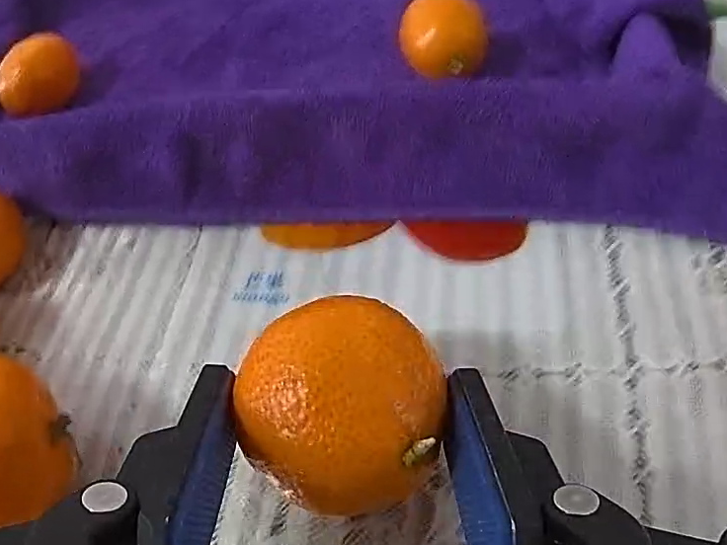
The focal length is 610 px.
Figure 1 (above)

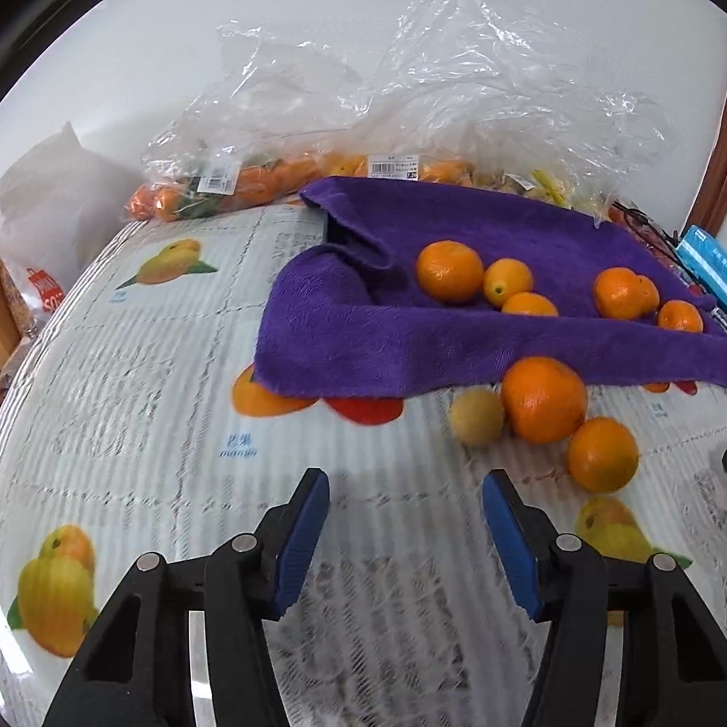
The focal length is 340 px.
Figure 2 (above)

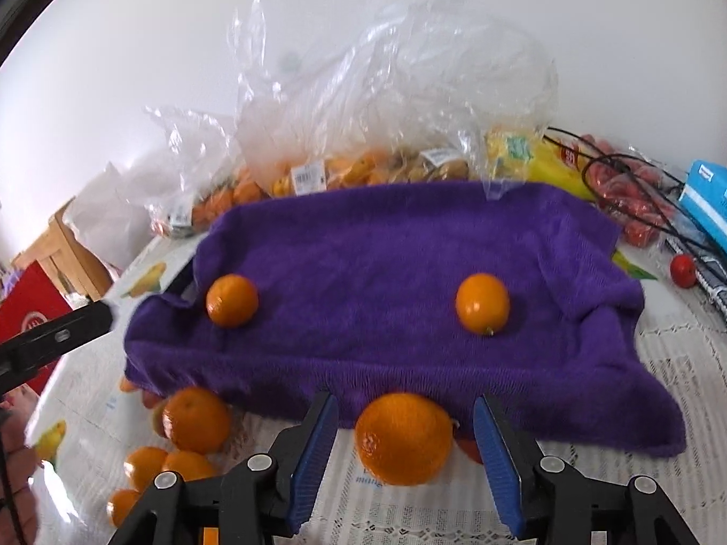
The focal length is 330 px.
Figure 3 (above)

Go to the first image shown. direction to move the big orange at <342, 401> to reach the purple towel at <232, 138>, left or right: left
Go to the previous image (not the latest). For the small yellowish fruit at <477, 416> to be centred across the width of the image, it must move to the left.
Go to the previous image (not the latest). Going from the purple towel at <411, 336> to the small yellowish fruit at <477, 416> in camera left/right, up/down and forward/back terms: 3 centimeters right, 3 centimeters down and 0 centimeters back.
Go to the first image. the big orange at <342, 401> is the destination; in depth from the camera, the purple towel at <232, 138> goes closer
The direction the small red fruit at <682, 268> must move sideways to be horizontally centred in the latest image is left.
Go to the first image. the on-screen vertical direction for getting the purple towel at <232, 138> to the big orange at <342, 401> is down
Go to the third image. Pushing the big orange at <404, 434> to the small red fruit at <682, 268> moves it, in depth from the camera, farther
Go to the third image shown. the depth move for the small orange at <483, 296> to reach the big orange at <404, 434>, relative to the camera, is closer
